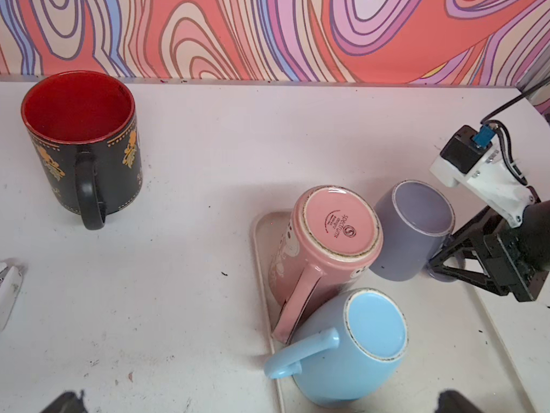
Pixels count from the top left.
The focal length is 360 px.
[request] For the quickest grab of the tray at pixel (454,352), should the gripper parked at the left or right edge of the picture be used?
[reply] right
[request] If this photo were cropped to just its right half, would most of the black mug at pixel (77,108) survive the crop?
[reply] no
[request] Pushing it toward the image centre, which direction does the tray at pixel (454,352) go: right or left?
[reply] left
